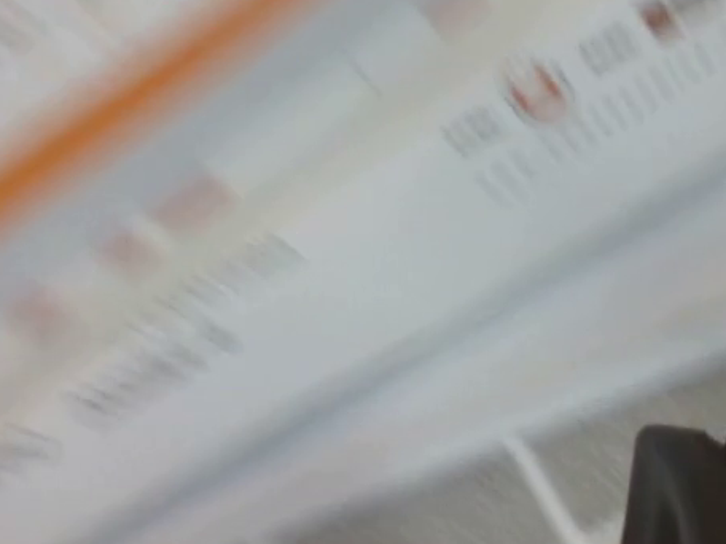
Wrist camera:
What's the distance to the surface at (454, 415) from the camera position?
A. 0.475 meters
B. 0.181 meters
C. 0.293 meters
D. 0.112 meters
B
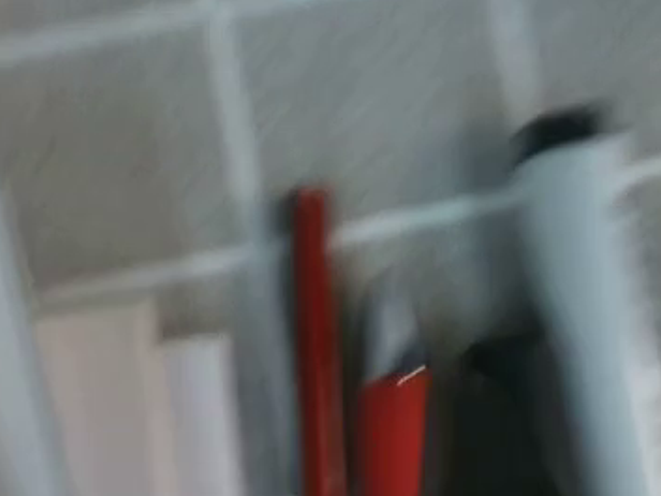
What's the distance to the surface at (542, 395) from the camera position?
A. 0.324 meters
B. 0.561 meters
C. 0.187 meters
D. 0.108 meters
C
